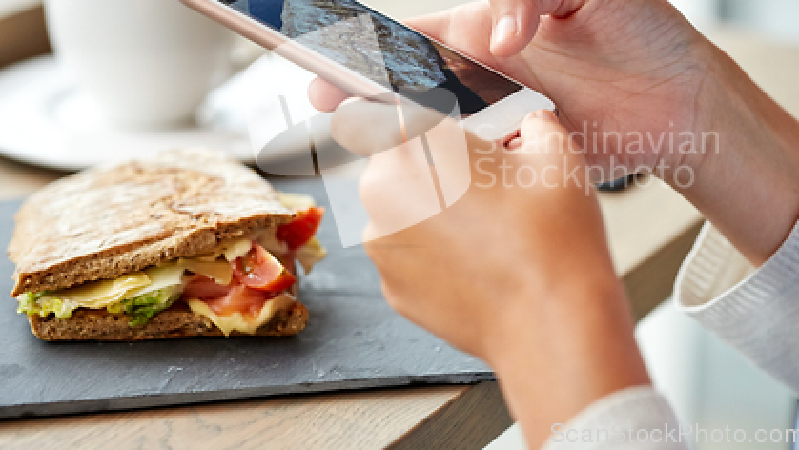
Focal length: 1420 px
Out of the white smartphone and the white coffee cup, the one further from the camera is the white coffee cup.
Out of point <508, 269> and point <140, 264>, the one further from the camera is point <140, 264>.
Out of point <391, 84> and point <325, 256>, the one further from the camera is point <325, 256>.
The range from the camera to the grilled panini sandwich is 48 cm.
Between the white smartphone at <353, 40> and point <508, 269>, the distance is 11 cm.
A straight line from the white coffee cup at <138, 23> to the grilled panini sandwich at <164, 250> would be 17 cm long.
